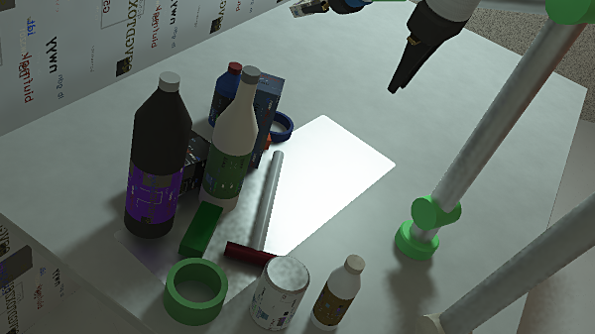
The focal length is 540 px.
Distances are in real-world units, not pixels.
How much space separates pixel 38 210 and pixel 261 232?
392 mm

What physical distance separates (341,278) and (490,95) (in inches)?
44.35

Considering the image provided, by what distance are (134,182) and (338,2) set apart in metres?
0.57

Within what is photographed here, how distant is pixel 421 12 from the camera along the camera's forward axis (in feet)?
2.54

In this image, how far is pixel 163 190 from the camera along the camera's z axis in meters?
0.87

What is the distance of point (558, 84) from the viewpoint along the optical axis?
1.96 m

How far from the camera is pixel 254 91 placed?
891 millimetres

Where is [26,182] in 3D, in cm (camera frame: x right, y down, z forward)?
(-48.9, 2.9, 95.8)

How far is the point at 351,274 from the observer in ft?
2.71

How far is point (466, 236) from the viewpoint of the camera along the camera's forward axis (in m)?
1.19

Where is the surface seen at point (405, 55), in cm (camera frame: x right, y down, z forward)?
(16.8, -17.4, 85.8)

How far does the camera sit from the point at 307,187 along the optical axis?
3.821ft

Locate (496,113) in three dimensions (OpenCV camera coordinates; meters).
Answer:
(0.320, -0.086, 0.886)

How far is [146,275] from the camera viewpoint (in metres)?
0.89

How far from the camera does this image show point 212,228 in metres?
0.97

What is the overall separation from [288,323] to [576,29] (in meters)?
0.61

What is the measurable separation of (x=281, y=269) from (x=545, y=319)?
1.79 m
